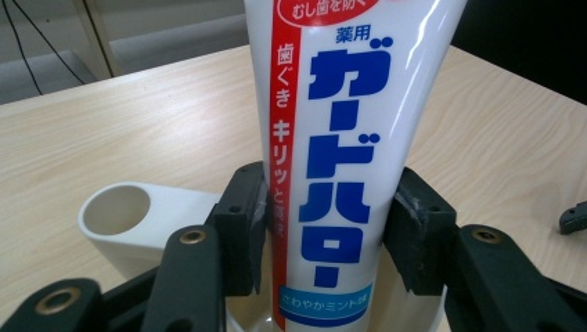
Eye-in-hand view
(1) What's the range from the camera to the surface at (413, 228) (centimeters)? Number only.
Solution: 7.5
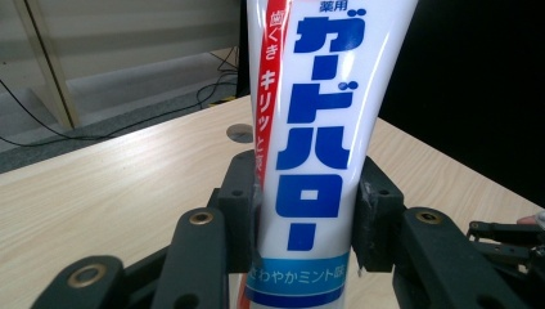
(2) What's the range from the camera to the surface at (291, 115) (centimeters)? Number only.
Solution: 8.0
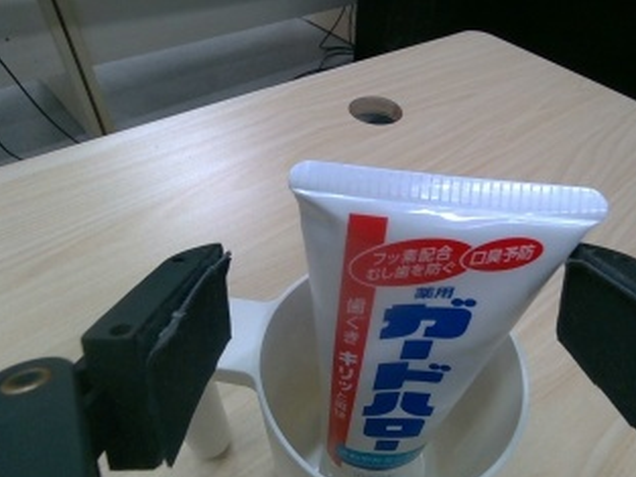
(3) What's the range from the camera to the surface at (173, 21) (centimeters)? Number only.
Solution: 130.6
